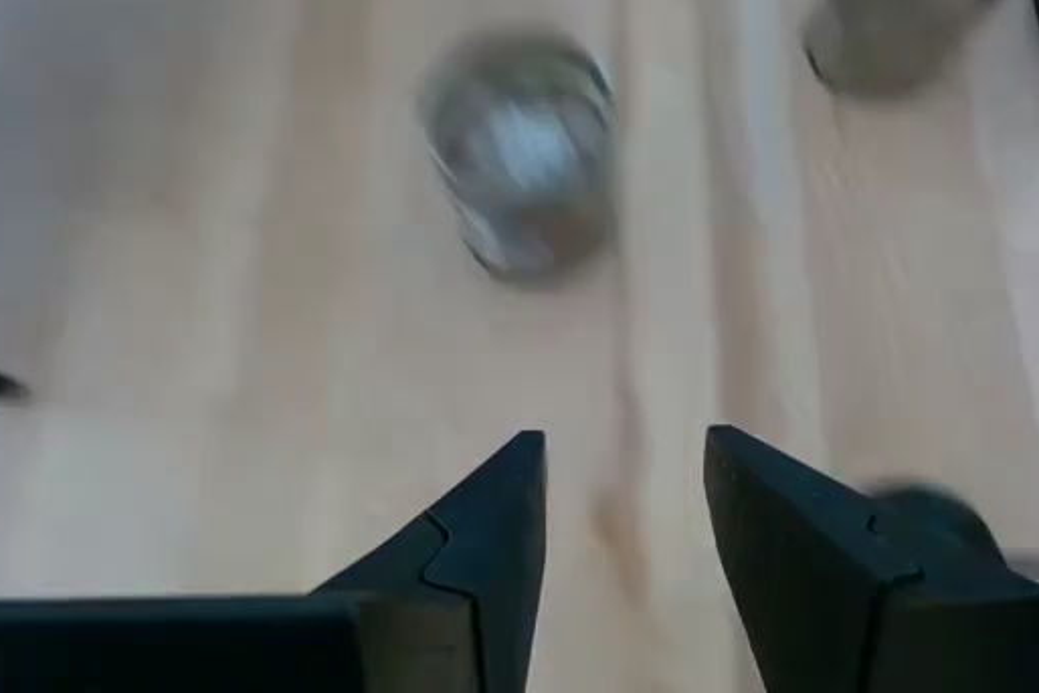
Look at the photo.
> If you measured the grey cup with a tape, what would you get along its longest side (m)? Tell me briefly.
I'd put the grey cup at 0.111 metres.
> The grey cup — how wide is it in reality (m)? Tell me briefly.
That'd be about 0.068 metres.
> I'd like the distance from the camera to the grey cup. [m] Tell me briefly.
Roughly 0.250 metres.
